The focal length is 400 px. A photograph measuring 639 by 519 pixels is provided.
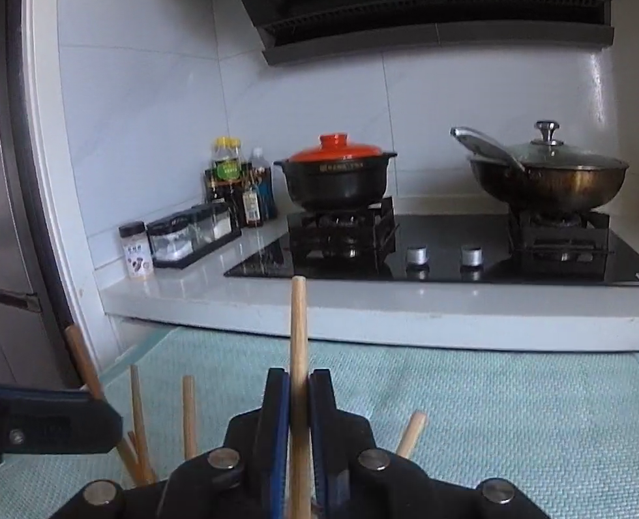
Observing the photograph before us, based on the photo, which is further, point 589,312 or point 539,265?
point 539,265

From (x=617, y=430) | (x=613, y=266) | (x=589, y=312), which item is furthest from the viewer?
(x=613, y=266)

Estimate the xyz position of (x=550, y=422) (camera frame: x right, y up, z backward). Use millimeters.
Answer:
(239, -163, -336)

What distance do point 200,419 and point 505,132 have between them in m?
0.908

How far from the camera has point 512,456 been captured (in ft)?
1.013

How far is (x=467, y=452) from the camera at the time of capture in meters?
0.327

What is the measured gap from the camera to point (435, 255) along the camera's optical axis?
0.663 m

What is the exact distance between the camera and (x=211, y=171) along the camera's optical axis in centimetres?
101.3

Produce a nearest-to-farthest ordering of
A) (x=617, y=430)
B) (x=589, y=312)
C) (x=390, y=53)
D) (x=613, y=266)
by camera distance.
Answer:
(x=617, y=430) < (x=589, y=312) < (x=613, y=266) < (x=390, y=53)

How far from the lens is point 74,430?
0.326 ft

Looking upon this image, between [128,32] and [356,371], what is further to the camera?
[128,32]

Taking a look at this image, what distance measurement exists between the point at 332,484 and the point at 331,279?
55.9 centimetres

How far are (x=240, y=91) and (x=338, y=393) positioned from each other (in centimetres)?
94.0

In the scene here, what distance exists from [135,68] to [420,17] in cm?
65.9

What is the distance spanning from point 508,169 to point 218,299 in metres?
0.501

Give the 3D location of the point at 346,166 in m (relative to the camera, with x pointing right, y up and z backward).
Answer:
(0.050, 0.169, -0.717)

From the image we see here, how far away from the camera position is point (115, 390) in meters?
0.478

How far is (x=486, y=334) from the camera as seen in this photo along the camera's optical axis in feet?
1.520

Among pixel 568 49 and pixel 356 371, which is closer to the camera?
pixel 356 371

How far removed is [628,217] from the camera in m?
0.792

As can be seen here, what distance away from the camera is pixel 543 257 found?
0.600 meters

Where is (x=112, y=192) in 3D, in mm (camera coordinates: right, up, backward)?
(-420, 140, -734)

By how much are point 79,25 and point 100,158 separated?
0.296m
